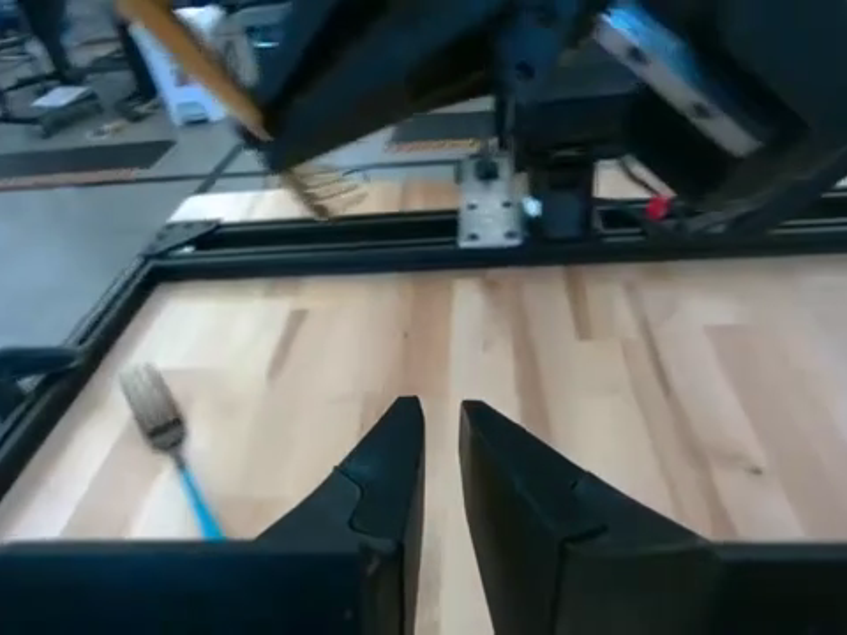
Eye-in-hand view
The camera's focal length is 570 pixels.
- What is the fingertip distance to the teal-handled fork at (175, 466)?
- 0.29 m.
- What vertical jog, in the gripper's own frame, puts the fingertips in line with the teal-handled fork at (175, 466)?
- 0.15 m down.
